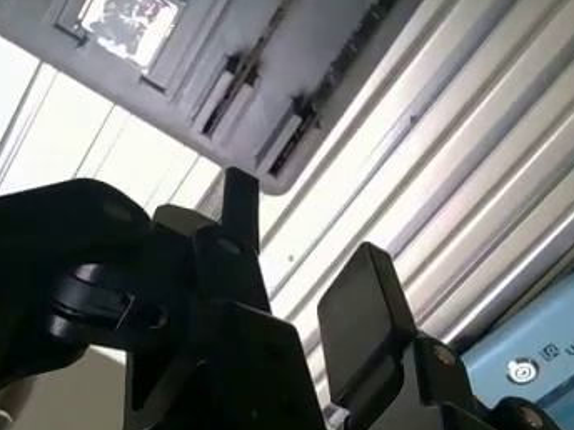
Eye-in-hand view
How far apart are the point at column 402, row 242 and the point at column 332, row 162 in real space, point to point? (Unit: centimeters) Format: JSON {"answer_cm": 6}
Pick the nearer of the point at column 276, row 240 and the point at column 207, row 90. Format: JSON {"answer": "point at column 207, row 90"}
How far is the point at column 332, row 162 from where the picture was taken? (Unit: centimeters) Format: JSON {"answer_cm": 34}
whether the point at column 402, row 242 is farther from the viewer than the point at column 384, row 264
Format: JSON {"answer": true}
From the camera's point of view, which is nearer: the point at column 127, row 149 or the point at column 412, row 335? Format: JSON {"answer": "point at column 412, row 335"}
